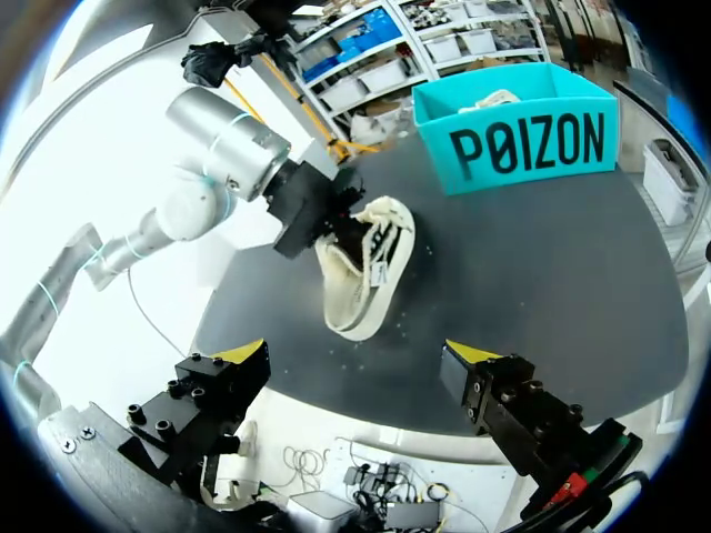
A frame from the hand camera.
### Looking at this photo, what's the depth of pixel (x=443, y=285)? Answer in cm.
31.9

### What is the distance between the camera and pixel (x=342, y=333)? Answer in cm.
31.9

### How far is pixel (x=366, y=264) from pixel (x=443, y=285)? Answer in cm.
11.5

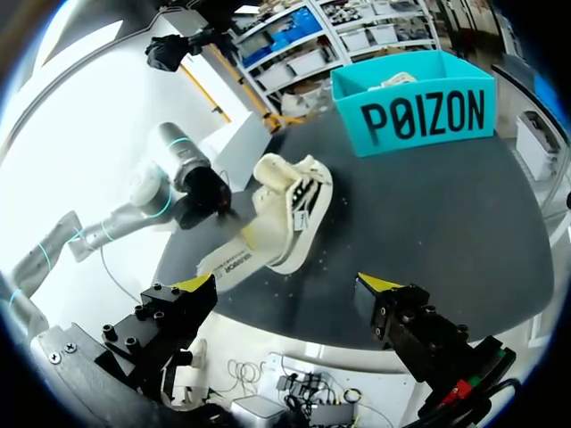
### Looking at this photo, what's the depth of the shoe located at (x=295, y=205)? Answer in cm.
33.2

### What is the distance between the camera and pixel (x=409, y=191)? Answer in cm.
29.8

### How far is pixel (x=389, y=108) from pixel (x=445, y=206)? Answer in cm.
21.1

